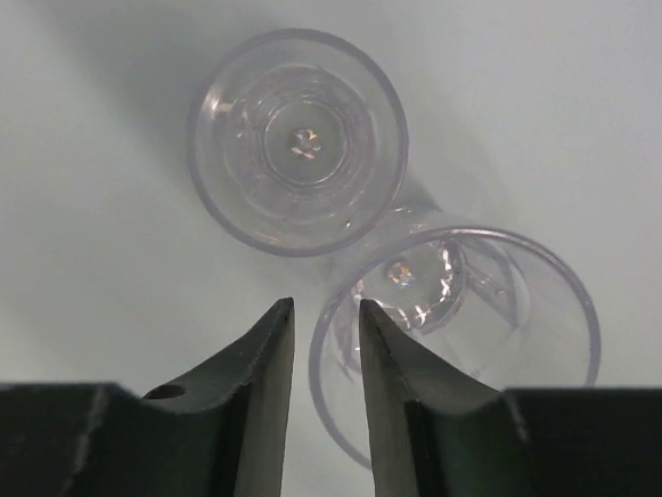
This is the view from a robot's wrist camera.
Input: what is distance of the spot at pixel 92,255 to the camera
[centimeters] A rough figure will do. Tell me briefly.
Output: Somewhere near 20 centimeters.
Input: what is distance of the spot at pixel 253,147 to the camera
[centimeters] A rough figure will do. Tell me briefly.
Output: Somewhere near 19 centimeters.
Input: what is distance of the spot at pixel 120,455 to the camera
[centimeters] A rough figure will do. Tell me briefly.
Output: Somewhere near 4 centimeters.
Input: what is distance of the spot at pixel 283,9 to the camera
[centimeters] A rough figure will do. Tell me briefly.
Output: Somewhere near 18 centimeters.
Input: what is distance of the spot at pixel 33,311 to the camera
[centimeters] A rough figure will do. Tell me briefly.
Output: Somewhere near 21 centimeters.
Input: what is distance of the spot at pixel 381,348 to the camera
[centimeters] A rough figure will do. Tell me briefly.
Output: Somewhere near 10 centimeters.
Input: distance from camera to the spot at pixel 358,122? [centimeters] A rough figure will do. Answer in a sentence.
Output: I'd say 19 centimeters.
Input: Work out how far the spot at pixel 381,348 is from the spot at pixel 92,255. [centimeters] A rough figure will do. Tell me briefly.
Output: About 16 centimeters.
